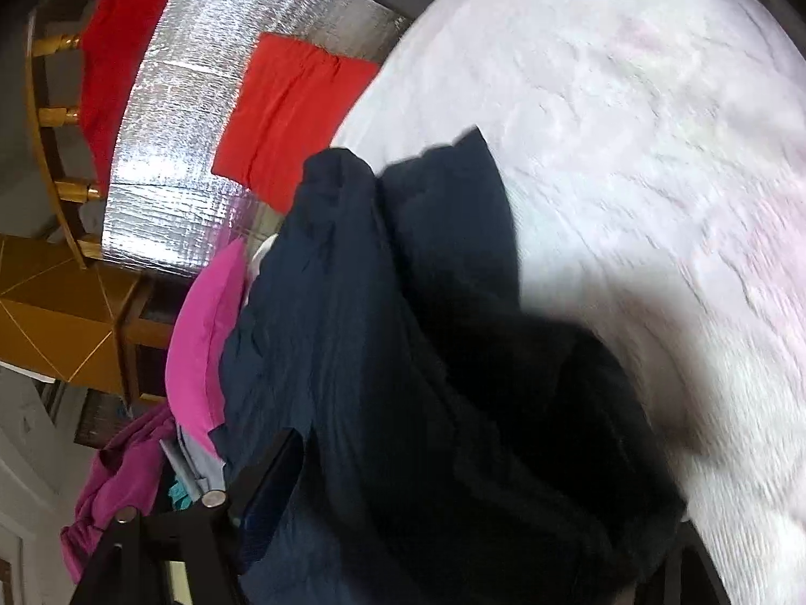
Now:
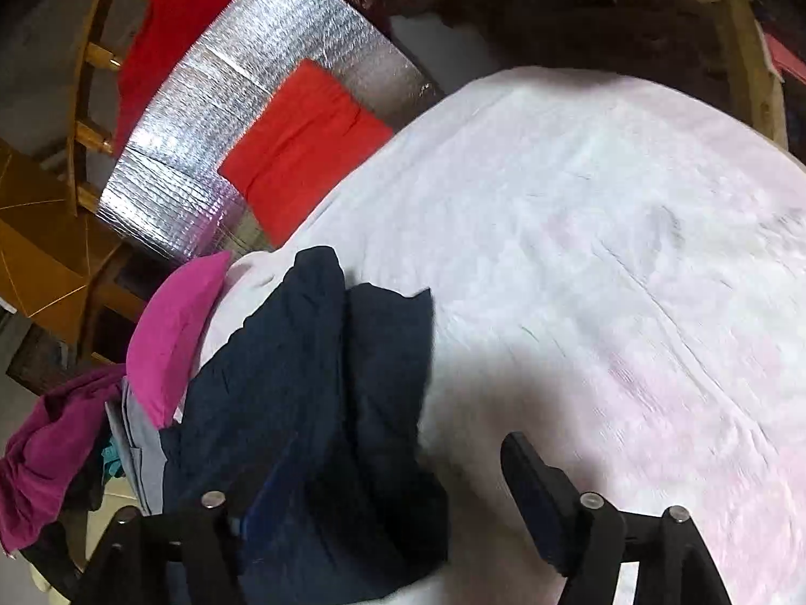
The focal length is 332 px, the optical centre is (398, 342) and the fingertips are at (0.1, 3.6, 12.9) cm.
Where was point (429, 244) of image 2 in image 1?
[467, 113]
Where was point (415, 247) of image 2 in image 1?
[450, 124]
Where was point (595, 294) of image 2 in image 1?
[733, 86]
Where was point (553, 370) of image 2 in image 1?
[738, 195]
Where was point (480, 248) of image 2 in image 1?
[540, 90]
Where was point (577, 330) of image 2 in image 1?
[737, 135]
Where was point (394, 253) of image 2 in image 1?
[424, 141]
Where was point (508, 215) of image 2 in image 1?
[560, 46]
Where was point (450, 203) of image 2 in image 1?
[475, 68]
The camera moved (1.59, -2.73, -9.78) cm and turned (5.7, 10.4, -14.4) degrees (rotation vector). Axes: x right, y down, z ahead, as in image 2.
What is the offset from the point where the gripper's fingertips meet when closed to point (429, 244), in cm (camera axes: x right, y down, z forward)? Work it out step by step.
Match in image 1: (467, 113)
Lens distortion: too large to triangulate
Estimated depth ≈ 29.3 cm
Right of the camera ≈ 2.9 cm
Down from the camera ≈ -9.0 cm
Offset = (right, down, depth) - fingertips = (2.9, -9.0, 29.3) - (0.1, 3.6, 12.9) = (2.8, -12.6, 16.4) cm
Is that point where the fingertips would close? no
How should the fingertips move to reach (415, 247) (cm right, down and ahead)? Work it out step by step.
Match in image 1: (450, 124)
Lens distortion: too large to triangulate
Estimated depth ≈ 30.7 cm
Right of the camera ≈ 1.7 cm
Down from the camera ≈ -9.1 cm
Offset = (right, down, depth) - fingertips = (1.7, -9.1, 30.7) - (0.1, 3.6, 12.9) = (1.6, -12.7, 17.8) cm
Is that point where the fingertips would close? no
